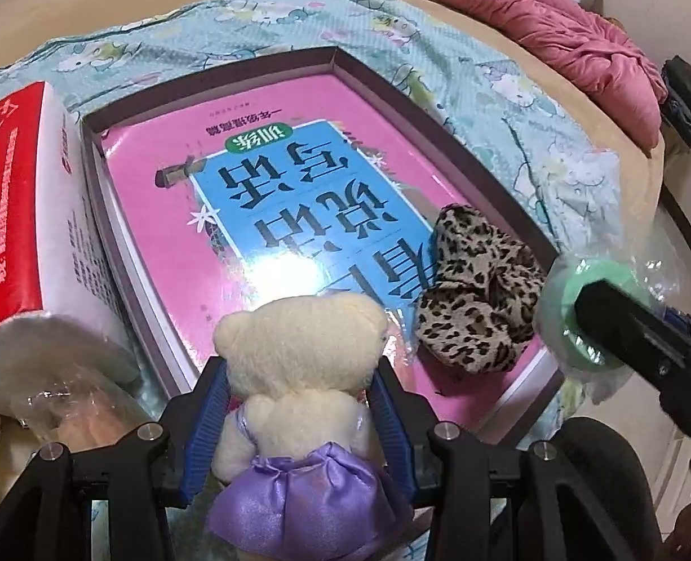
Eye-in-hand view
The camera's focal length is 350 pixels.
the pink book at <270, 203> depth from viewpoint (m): 0.197
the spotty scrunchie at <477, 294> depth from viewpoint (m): 0.174
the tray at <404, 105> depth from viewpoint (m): 0.242
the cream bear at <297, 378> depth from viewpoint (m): 0.104
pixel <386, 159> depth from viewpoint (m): 0.238
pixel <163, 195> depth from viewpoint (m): 0.183
